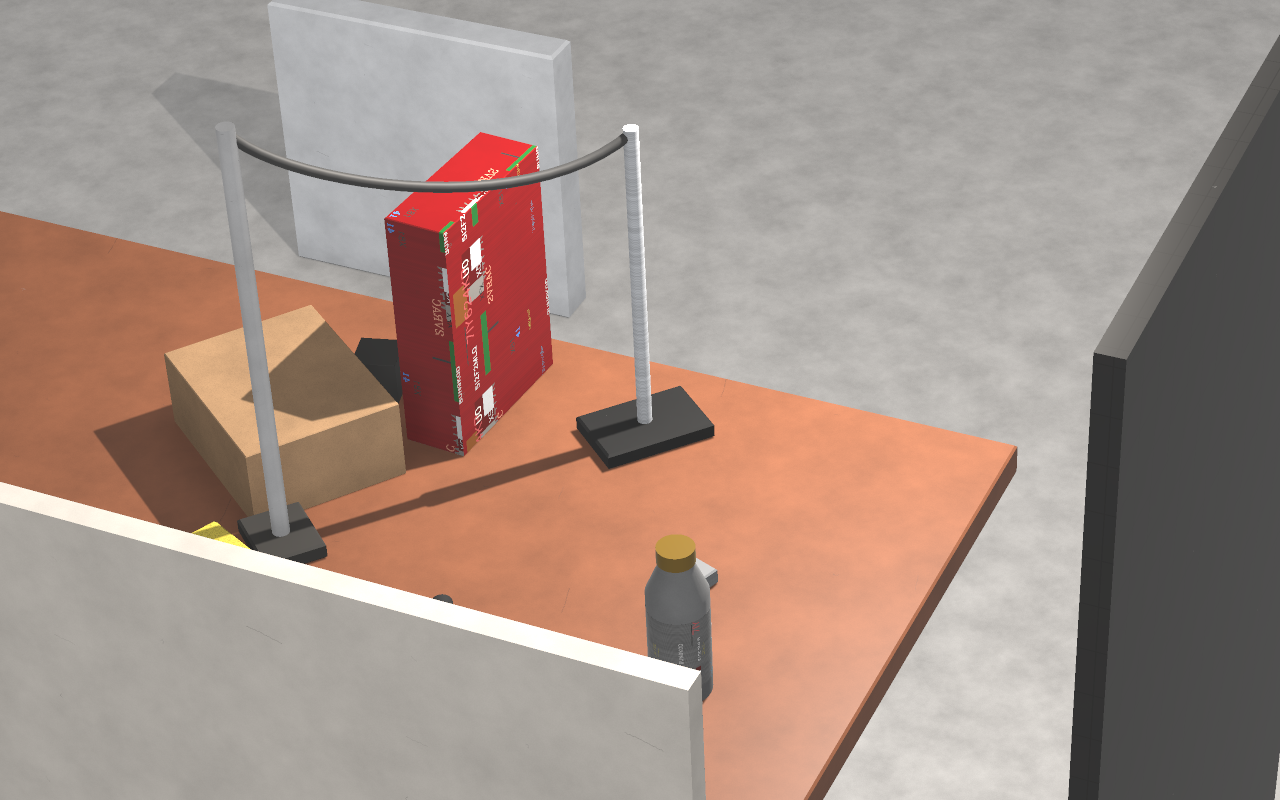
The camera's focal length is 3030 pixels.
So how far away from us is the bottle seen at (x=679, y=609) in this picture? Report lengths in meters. Looking through the camera, the bottle seen at (x=679, y=609) is about 2.25 metres away.
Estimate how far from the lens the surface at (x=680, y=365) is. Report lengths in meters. In this image, the depth of the surface at (x=680, y=365) is roughly 4.14 metres.
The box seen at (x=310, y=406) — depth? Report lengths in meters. The range from the camera to the box seen at (x=310, y=406) is 2.52 metres.
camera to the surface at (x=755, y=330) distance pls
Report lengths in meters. The z-distance from the camera to the surface at (x=755, y=330) is 4.20 metres.
